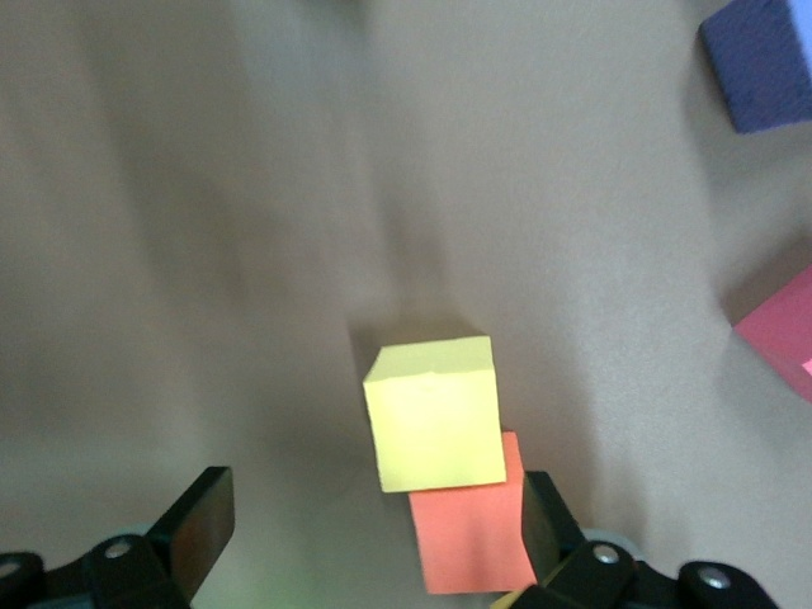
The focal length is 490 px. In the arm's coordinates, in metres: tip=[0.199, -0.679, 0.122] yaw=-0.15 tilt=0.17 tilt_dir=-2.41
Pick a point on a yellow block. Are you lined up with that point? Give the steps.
Yellow block: pixel (433, 411)
Spot straight below the gripper: (403, 411)
Error right in the picture: about 0.014 m
Error up in the picture: about 0.000 m
Picture right, in the arm's axes = (cos(yaw), sin(yaw)) = (cos(-0.15), sin(-0.15)) = (0.989, -0.149)
Picture up, in the arm's axes = (-sin(yaw), cos(yaw)) = (0.149, 0.989)
Move = error right * picture right + error up * picture up = 0.014 * (0.989, -0.149) + 0.000 * (0.149, 0.989) = (0.014, -0.002) m
Target = tip + move = (0.199, -0.679) + (0.014, -0.002) = (0.213, -0.681) m
Length of the move = sqrt(0.014^2 + (-0.002)^2) = 0.014 m
Lined up (within 0.02 m)? 0.014 < 0.02, so yes
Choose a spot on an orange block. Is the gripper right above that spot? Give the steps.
Orange block: pixel (471, 534)
Spot straight below the gripper: (403, 411)
Error right in the picture: about 0.031 m
Error up in the picture: about -0.067 m
Picture right, in the arm's axes = (cos(yaw), sin(yaw)) = (cos(-0.15), sin(-0.15)) = (0.989, -0.149)
Picture up, in the arm's axes = (-sin(yaw), cos(yaw)) = (0.149, 0.989)
Move = error right * picture right + error up * picture up = 0.031 * (0.989, -0.149) + (-0.067) * (0.149, 0.989) = (0.021, -0.071) m
Target = tip + move = (0.199, -0.679) + (0.021, -0.071) = (0.220, -0.750) m
Length of the move = sqrt(0.021^2 + (-0.071)^2) = 0.074 m
Lined up (within 0.02 m)? 0.074 >= 0.02, so no
